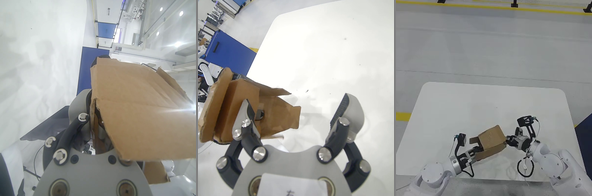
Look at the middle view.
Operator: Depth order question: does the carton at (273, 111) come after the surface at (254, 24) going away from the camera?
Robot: no
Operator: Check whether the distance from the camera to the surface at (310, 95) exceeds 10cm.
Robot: yes
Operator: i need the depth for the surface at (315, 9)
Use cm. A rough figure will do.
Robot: 38cm
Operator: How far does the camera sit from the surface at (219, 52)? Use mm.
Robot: 991mm
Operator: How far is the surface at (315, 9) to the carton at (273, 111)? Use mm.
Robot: 492mm
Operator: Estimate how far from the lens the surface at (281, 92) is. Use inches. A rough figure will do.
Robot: 7in
